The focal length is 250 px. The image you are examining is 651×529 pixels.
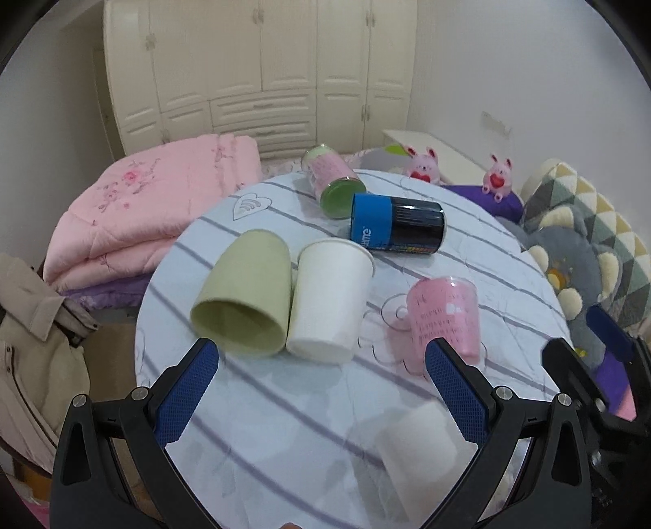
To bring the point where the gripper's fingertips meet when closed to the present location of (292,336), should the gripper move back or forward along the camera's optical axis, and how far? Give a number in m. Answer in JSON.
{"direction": "forward", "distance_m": 0.043}

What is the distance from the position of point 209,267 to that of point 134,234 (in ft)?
1.848

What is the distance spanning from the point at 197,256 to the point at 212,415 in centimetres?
19.2

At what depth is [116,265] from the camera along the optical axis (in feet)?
2.081

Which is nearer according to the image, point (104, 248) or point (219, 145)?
point (104, 248)

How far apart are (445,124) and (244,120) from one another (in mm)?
1434

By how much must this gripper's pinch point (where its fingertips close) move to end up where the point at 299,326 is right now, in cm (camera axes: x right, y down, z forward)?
(-1.4, 0.6, 4.3)

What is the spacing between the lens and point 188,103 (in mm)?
1339

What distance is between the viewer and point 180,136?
1496 millimetres

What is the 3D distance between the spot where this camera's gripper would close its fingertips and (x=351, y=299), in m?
0.063

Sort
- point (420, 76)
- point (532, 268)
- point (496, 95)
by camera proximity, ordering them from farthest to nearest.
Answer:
1. point (420, 76)
2. point (496, 95)
3. point (532, 268)

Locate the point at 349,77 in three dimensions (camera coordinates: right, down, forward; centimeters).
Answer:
(21.9, -141.4, 146.6)

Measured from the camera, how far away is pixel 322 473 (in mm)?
134

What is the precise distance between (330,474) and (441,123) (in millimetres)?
1903

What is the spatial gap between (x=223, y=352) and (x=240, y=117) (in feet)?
6.047

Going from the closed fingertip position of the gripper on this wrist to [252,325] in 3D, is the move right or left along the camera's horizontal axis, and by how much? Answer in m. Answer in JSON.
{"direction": "left", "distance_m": 0.062}

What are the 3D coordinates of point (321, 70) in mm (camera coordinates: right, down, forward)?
(12, -1424, 1395)

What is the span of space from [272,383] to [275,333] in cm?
4.4

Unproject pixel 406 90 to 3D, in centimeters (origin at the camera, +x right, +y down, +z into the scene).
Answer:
(70.3, -144.7, 157.7)

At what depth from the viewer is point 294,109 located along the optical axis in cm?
158.6

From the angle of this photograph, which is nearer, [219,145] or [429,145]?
[219,145]

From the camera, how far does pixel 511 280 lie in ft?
0.851

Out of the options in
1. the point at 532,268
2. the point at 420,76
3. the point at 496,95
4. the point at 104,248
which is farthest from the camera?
the point at 420,76

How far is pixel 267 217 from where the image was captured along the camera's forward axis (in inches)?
13.31

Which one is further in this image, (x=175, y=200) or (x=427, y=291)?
(x=175, y=200)

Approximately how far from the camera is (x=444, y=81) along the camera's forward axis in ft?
3.898

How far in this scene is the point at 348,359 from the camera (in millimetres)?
185
